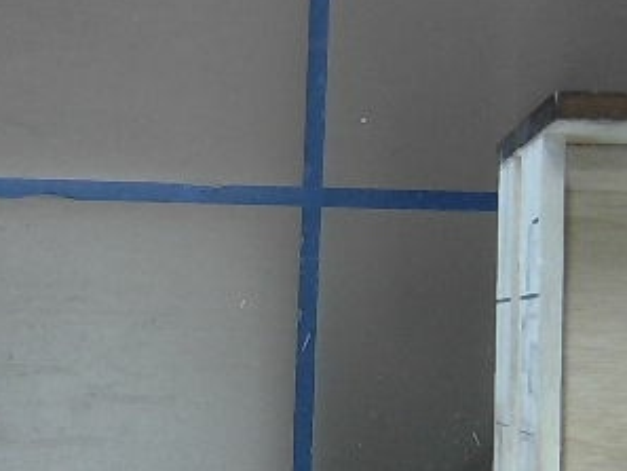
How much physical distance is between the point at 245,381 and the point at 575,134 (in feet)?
0.723

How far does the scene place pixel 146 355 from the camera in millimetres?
489

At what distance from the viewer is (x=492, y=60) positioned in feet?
1.634

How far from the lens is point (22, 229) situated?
0.486 m

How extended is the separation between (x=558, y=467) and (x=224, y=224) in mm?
218

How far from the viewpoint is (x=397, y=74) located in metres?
0.495

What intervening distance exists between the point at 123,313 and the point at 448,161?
0.584ft

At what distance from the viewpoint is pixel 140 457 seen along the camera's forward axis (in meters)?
0.489

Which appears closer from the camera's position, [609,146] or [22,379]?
[609,146]

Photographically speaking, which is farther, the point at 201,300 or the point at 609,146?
the point at 201,300

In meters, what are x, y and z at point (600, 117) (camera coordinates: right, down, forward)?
(0.092, -0.037, 0.326)

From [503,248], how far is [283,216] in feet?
0.448

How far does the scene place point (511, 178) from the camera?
0.383 m

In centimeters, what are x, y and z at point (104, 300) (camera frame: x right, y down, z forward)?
(-10.4, 3.2, 48.8)

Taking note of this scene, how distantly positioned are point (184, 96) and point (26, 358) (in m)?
0.152

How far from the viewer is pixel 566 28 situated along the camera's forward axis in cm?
50.0

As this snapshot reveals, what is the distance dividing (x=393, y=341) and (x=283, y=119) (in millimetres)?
123

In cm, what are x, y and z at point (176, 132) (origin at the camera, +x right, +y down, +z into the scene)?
(-6.7, -5.0, 49.0)

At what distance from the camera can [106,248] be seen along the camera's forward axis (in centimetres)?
48.8

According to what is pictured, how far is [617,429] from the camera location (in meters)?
0.384
